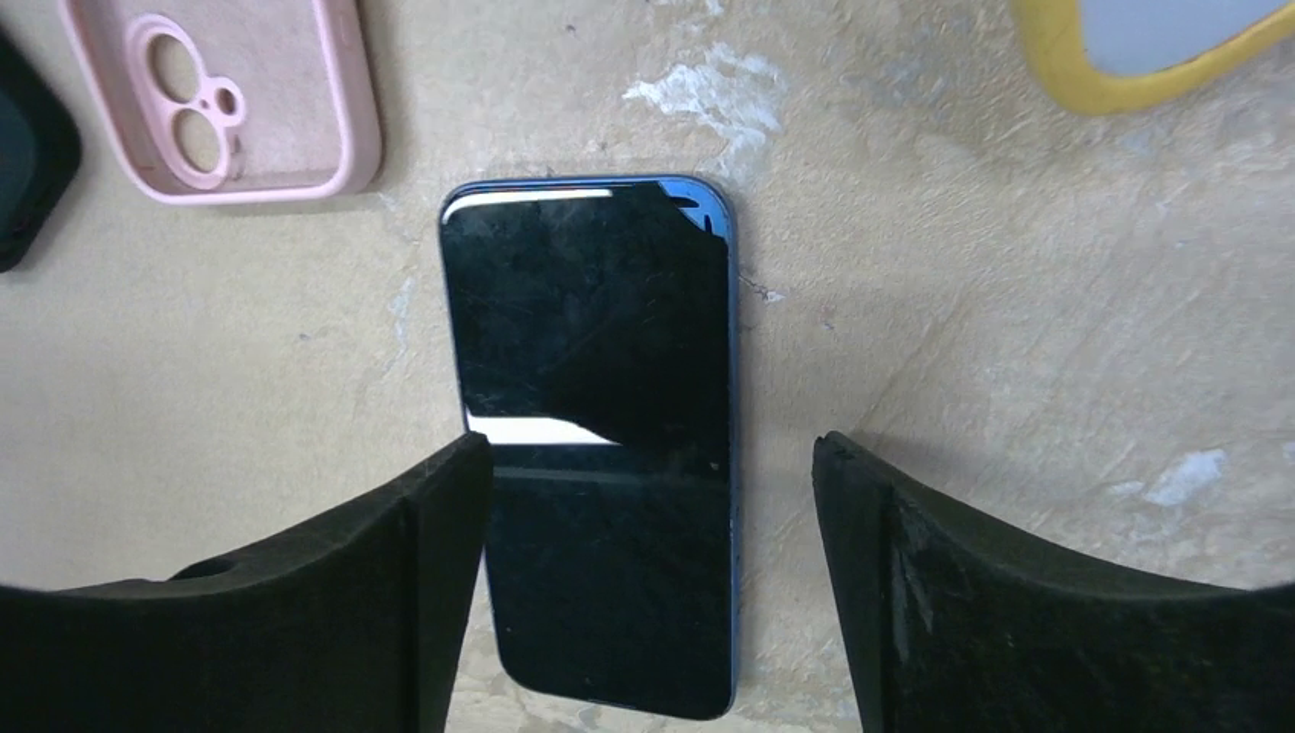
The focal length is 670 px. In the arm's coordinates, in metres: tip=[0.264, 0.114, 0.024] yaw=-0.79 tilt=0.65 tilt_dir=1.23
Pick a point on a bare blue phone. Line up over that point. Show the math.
Bare blue phone: at (588, 443)
Spot straight below the gripper: (665, 429)
Gap right in the picture ≈ -0.020 m
Gap up in the picture ≈ -0.006 m
Picture right, in the arm's axes = (cos(yaw), sin(yaw)) = (cos(-0.79), sin(-0.79)) = (0.704, -0.710)
Picture up, in the arm's axes = (-sin(yaw), cos(yaw)) = (0.710, 0.704)
Move = gap right · picture right + gap up · picture up = -0.020 · (0.704, -0.710) + (-0.006) · (0.710, 0.704) = (-0.018, 0.010) m
Target = tip + move = (0.264, 0.114) + (-0.018, 0.010) = (0.246, 0.124) m
Distance to move = √((-0.018)² + 0.010²) = 0.021 m
Already lined up (within 0.02 m)? 0.021 ≥ 0.02, so no
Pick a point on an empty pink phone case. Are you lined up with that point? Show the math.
Empty pink phone case: at (229, 96)
Spot straight below the gripper: (665, 429)
Gap right in the picture ≈ -0.116 m
Gap up in the picture ≈ 0.077 m
Picture right, in the arm's axes = (cos(yaw), sin(yaw)) = (cos(-0.79), sin(-0.79)) = (0.704, -0.710)
Picture up, in the arm's axes = (-sin(yaw), cos(yaw)) = (0.710, 0.704)
Move = gap right · picture right + gap up · picture up = -0.116 · (0.704, -0.710) + 0.077 · (0.710, 0.704) = (-0.027, 0.137) m
Target = tip + move = (0.264, 0.114) + (-0.027, 0.137) = (0.237, 0.251) m
Distance to move = √((-0.027)² + 0.137²) = 0.140 m
Lined up (within 0.02 m)? 0.140 ≥ 0.02, so no
